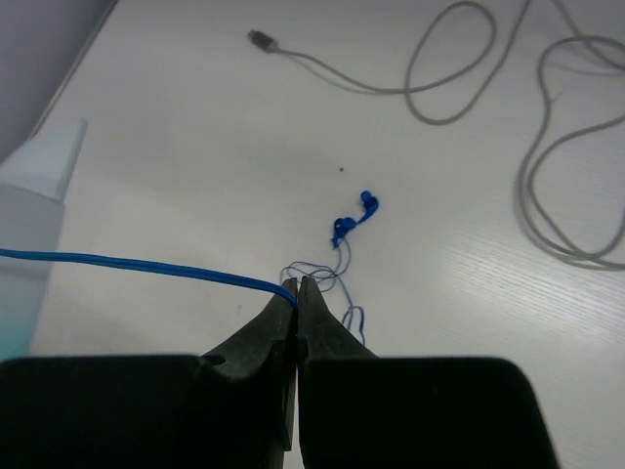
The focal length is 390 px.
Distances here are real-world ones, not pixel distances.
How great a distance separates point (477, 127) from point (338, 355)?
0.379 m

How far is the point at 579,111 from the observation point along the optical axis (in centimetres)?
36.8

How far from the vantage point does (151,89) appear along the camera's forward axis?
0.533 m

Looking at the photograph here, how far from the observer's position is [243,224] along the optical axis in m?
0.433

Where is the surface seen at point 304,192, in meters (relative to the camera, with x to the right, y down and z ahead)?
(-0.011, -0.048, 0.423)

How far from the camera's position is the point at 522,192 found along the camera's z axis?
14.23 inches

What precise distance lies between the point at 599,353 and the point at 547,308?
1.93 inches

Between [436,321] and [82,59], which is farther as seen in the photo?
[82,59]

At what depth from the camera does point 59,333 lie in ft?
1.501

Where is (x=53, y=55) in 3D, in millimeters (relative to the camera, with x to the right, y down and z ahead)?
(-420, -292, 612)

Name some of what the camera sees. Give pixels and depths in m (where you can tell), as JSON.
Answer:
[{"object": "bright blue plug", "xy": [349, 222], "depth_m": 0.389}, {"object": "thin blue cable", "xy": [146, 264]}, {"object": "thicker grey cable", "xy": [467, 68]}]

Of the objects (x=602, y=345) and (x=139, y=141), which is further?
(x=139, y=141)

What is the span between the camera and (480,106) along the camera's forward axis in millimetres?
397

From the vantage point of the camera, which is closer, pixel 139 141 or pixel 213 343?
pixel 213 343

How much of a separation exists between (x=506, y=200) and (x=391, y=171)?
0.114 metres

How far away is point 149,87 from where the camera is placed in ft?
1.756

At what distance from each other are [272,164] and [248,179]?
0.033 m

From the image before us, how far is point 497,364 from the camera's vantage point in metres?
0.033
